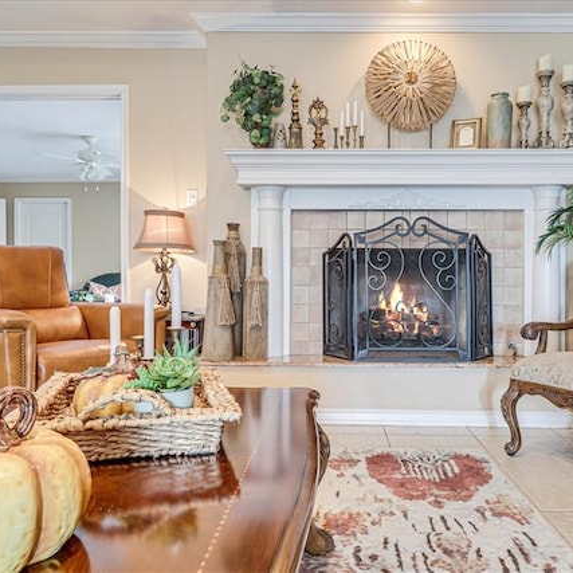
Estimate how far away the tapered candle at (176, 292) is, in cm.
134.5
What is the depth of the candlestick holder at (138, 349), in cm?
141.2
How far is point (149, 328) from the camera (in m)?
1.262
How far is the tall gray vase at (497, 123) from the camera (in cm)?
315.8
